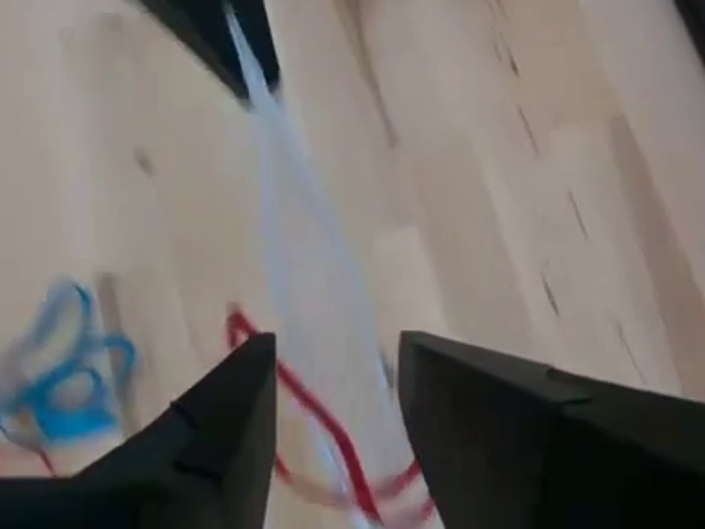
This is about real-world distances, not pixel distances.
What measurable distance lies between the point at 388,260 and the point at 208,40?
0.206 m

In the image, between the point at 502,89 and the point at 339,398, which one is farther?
the point at 502,89

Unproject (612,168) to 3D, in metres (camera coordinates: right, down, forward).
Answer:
(0.139, -0.052, 0.335)

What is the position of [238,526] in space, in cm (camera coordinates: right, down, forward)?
(-1.4, 3.2, 7.0)

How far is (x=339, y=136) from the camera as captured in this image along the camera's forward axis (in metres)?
0.327

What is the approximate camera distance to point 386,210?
321 millimetres

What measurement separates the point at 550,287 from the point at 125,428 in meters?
0.232

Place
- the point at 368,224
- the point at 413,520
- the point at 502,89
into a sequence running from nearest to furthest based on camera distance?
the point at 413,520 < the point at 368,224 < the point at 502,89

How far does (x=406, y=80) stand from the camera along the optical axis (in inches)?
13.27

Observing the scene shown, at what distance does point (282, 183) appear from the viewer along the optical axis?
0.319 m

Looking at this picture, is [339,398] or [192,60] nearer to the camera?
[339,398]

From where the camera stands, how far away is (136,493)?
3.5 cm

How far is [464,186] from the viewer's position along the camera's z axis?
0.327 meters

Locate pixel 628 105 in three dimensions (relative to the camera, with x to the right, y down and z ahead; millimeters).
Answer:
(152, -89, 344)

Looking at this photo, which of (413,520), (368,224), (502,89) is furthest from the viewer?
(502,89)

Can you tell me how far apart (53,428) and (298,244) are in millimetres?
158

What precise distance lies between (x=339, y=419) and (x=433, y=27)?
227mm

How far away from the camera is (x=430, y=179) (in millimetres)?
326

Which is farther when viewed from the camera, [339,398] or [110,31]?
[110,31]

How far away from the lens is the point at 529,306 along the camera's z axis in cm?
31.6

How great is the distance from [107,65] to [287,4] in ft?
0.370

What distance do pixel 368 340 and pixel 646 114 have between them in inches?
7.88

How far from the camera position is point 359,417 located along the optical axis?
29.8cm
